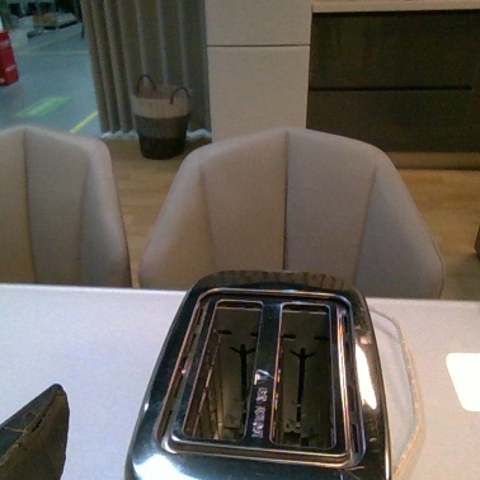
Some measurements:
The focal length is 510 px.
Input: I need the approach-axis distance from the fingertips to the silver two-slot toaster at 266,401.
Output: approximately 168mm
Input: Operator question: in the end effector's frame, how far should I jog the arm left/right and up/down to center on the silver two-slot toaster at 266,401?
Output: right: 12mm, down: 151mm
